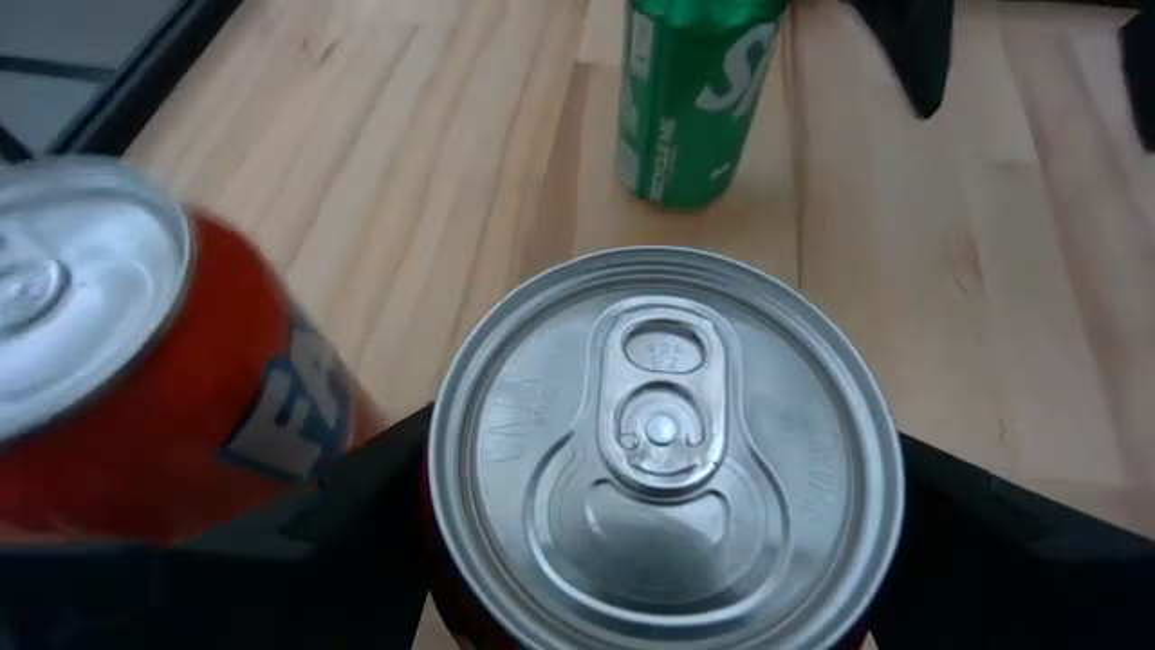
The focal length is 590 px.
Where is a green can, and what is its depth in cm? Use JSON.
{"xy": [699, 42], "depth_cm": 22.5}
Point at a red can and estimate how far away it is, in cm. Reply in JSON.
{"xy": [186, 403], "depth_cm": 9.3}
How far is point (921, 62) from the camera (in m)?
0.20
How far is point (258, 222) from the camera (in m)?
0.31
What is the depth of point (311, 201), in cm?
32.0
